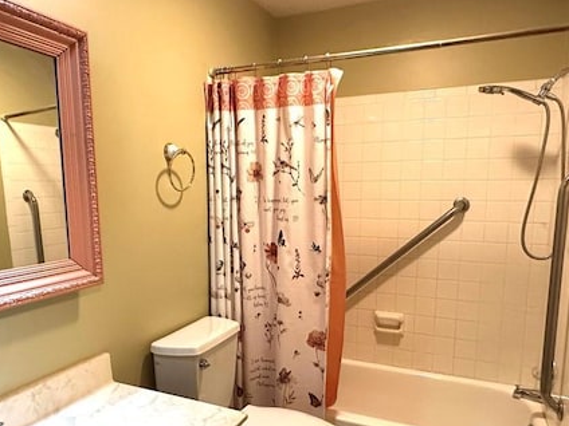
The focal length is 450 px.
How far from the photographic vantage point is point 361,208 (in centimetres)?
263

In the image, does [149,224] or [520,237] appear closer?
[149,224]

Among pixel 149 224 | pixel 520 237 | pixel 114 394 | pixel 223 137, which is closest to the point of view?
pixel 114 394

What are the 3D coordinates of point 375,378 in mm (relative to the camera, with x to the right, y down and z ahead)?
(516, 957, 2572)

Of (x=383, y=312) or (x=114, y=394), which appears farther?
(x=383, y=312)

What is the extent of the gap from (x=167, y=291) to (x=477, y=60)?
1888 mm

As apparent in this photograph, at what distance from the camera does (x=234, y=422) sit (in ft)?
3.80

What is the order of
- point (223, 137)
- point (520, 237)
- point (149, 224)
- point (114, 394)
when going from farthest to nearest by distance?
point (520, 237) → point (223, 137) → point (149, 224) → point (114, 394)

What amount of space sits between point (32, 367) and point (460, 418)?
215 centimetres

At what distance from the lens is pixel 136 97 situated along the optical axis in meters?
1.58

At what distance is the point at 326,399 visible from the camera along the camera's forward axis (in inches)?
78.7

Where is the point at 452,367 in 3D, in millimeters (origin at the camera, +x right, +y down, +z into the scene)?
(912, 850, 2477)

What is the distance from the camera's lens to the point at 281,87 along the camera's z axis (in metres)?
1.93

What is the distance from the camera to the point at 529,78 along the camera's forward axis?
232 cm

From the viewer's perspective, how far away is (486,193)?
240 centimetres

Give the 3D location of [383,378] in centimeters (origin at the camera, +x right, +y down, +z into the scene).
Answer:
(56, 95, 256)

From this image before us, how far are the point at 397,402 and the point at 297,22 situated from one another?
7.39 ft

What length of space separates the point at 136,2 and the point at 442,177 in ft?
5.58

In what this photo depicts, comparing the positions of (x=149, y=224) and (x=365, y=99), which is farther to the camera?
(x=365, y=99)

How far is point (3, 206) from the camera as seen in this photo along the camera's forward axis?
111 cm

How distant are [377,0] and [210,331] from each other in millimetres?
1928

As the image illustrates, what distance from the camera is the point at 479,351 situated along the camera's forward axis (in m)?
2.43

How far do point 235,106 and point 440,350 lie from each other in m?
1.70
